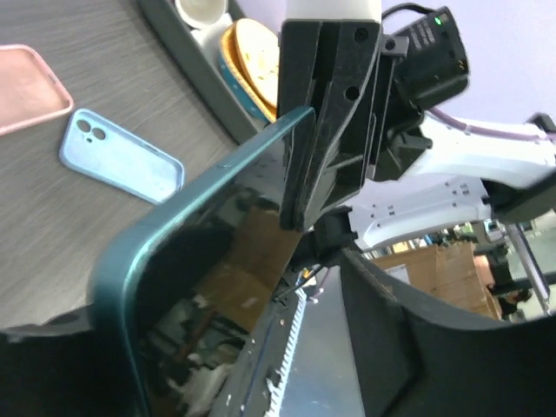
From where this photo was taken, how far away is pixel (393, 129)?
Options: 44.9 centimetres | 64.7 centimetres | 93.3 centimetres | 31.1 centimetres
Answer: 31.1 centimetres
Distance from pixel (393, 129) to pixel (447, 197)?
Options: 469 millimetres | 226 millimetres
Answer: 226 millimetres
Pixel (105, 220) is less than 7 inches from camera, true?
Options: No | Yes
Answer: No
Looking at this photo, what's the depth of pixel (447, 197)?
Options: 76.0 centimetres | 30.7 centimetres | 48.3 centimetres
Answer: 48.3 centimetres
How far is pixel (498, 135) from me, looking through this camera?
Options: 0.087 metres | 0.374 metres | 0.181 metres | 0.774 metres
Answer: 0.374 metres
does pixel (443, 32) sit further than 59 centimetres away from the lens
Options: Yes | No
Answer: No
